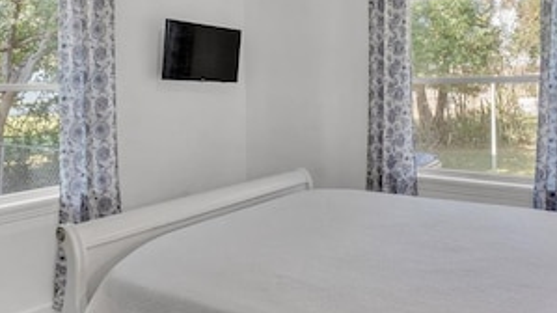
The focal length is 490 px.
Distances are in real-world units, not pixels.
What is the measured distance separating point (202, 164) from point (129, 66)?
0.99 metres

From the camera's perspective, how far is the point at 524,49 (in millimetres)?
2923

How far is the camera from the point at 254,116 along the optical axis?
14.0 feet

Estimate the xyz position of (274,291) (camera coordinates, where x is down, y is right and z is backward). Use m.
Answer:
(0.39, 0.00, -1.53)

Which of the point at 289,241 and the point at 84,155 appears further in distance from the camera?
the point at 84,155

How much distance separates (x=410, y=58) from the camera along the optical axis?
3257 millimetres

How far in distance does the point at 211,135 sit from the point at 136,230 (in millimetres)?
2061

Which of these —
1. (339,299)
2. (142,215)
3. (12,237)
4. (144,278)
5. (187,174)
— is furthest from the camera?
(187,174)

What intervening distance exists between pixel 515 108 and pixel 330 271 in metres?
2.04

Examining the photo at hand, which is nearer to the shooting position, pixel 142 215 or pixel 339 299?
pixel 339 299

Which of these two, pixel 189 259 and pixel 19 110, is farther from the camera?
pixel 19 110

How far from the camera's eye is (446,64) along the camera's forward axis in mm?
3271

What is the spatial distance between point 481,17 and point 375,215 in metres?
1.70

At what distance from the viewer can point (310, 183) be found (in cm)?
317

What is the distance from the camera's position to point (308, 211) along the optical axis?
2.39 m

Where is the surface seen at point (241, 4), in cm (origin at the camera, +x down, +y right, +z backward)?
(-135, -32, -418)

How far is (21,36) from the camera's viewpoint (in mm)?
3060

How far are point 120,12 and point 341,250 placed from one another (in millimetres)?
2391

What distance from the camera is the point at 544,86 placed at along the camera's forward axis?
269 cm

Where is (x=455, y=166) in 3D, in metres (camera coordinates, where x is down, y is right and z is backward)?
(0.06, 1.24, -3.31)

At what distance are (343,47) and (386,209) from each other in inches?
63.9

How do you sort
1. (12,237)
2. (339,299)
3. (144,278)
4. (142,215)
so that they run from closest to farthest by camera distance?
(339,299) < (144,278) < (142,215) < (12,237)

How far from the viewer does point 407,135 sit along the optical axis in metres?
3.24
